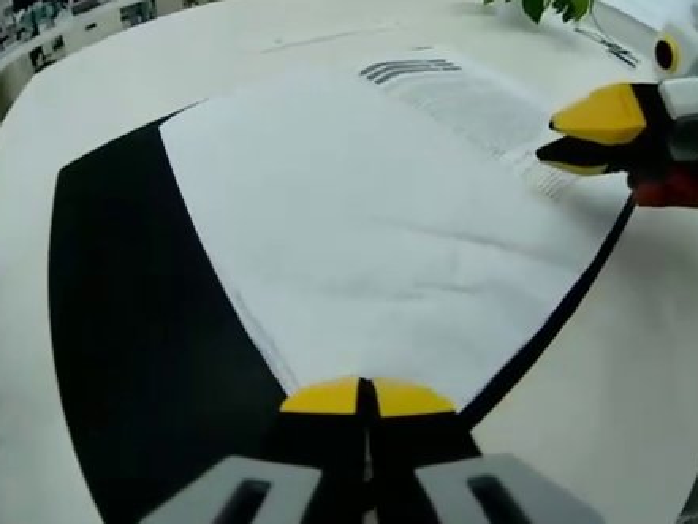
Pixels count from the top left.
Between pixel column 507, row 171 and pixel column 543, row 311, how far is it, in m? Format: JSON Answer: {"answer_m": 0.106}
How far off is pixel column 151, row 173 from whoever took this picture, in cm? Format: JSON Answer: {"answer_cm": 20.5}
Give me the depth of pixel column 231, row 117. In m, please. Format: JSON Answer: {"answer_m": 0.243}
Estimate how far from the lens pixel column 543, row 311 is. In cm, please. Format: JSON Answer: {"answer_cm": 14.0}
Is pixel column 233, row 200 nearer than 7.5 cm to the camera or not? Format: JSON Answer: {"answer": false}
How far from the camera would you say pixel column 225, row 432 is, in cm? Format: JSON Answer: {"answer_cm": 11.4}
